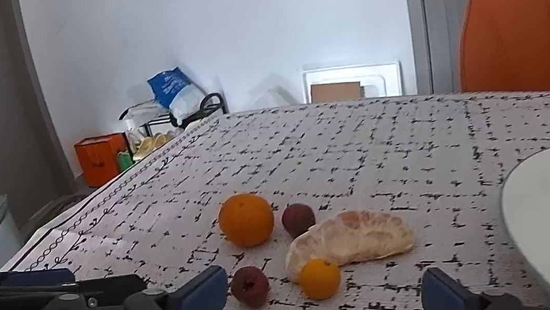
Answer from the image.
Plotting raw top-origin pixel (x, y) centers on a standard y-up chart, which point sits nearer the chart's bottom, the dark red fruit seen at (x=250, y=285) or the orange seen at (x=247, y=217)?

the orange

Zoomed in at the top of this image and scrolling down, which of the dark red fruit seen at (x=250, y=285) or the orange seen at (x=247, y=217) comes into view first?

the orange

